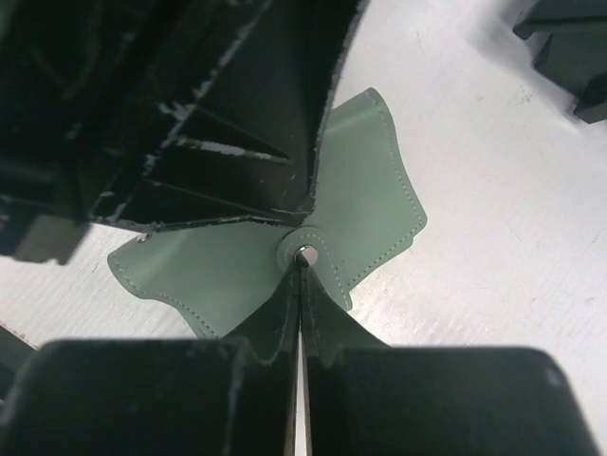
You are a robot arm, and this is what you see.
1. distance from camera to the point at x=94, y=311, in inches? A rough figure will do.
6 inches
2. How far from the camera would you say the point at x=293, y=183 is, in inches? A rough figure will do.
4 inches
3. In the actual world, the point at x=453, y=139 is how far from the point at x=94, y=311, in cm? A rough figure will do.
18 centimetres
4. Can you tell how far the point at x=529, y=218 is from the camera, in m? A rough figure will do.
0.18 metres
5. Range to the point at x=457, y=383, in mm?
31 millimetres
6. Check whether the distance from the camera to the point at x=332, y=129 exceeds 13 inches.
no
